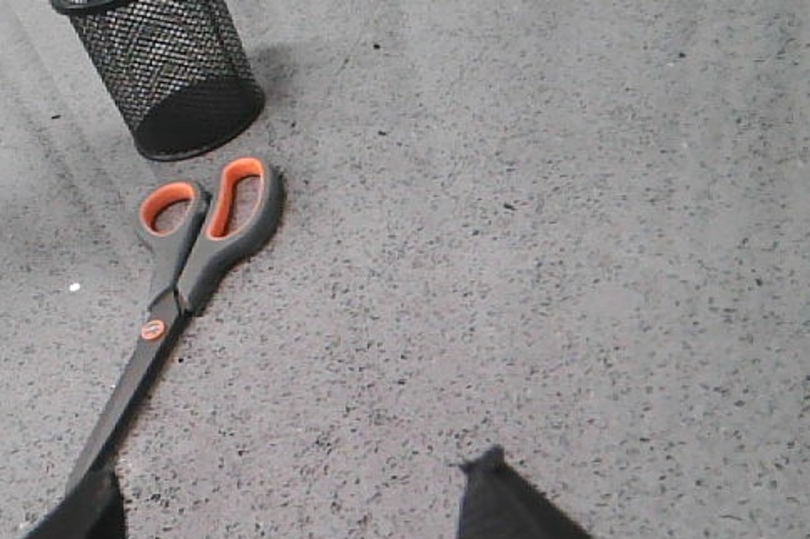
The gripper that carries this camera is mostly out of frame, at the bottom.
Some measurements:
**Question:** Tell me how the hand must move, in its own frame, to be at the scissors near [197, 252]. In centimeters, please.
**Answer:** In the gripper frame, the offset from the fingertips to the scissors near [197, 252] is 4.4 centimeters left, 4.2 centimeters down and 26.9 centimeters forward.

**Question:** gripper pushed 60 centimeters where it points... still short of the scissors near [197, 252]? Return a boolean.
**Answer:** false

